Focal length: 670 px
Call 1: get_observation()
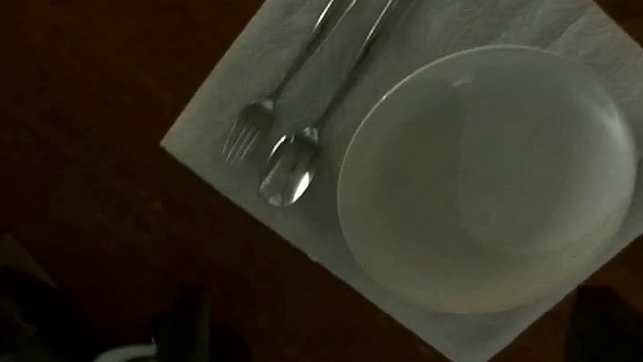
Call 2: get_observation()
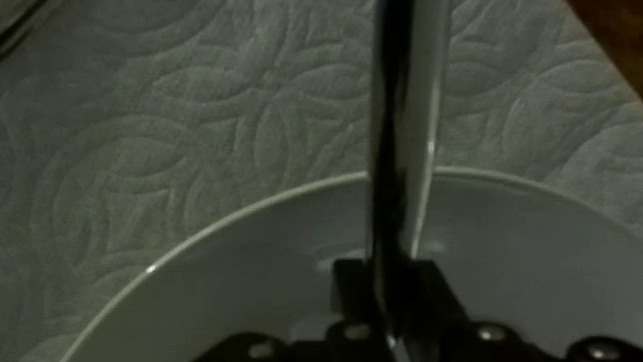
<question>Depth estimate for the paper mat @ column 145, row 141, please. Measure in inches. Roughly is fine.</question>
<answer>7 inches</answer>
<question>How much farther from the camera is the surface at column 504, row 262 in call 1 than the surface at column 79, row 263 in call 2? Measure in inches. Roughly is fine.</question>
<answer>15 inches</answer>
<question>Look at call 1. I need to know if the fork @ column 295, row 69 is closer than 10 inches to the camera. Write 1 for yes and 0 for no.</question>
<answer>0</answer>
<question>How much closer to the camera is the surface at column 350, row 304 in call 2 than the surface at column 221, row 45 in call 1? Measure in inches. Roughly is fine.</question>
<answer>14 inches</answer>
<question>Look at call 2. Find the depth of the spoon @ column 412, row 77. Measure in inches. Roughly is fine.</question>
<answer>6 inches</answer>
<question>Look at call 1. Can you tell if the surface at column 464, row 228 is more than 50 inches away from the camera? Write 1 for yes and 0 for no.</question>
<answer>0</answer>
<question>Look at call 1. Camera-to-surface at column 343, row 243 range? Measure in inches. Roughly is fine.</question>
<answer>22 inches</answer>
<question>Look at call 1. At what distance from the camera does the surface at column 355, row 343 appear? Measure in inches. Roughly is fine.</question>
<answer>24 inches</answer>
